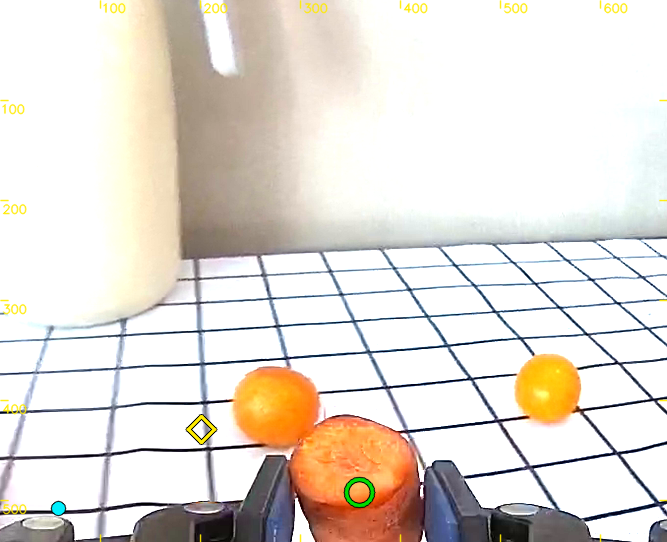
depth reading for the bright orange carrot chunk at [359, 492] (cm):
13.1
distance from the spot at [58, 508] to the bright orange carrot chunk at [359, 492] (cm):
20.1
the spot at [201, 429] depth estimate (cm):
34.2
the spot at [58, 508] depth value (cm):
28.1
